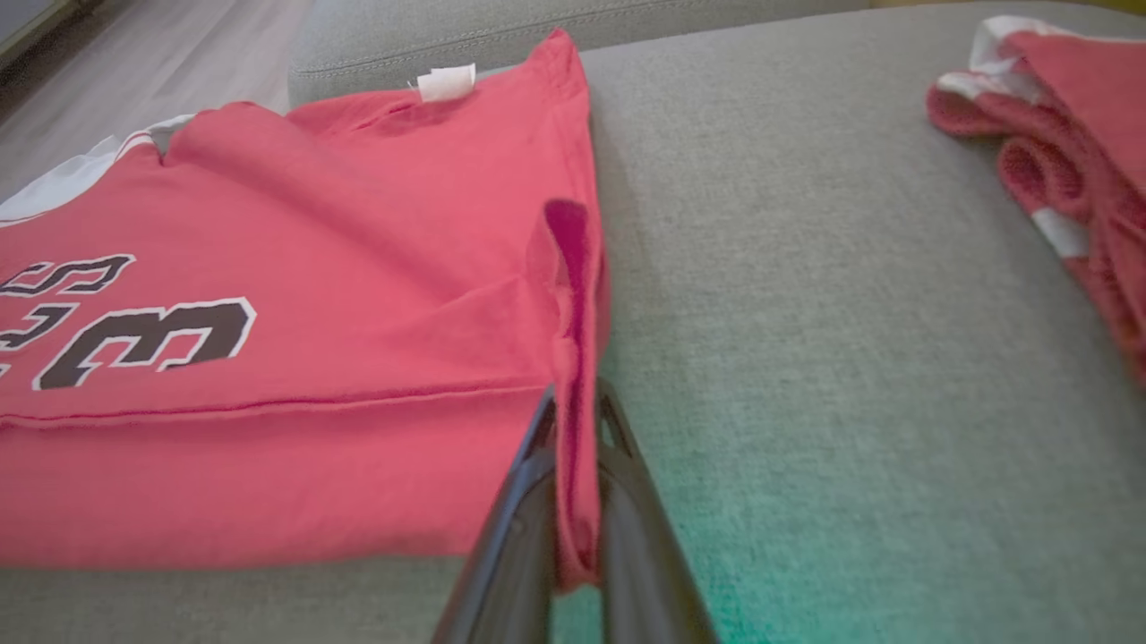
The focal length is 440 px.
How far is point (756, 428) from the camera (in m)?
0.11
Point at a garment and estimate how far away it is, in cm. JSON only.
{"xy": [328, 278], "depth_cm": 15.8}
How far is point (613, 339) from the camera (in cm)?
13.2
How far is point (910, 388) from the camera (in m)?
0.11
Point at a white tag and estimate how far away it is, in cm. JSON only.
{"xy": [448, 83], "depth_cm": 20.9}
